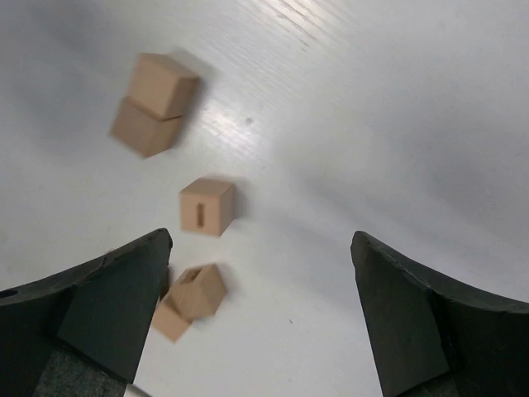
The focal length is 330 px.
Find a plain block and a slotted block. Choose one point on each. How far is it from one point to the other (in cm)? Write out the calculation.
Plain block: pixel (150, 136), depth: about 20.0 cm
Slotted block: pixel (197, 293), depth: about 24.1 cm
Gap in the image plane: about 11.1 cm
Depth gap = 24.1 - 20.0 = 4.1 cm
Total distance = sqrt(gap in the image plane^2 + depth gap^2) = sqrt(11.1^2 + 4.1^2) = 11.8 cm
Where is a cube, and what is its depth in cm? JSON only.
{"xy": [207, 200], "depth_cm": 21.0}
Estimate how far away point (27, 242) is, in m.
0.30
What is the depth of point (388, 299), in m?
0.10
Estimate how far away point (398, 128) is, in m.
0.19
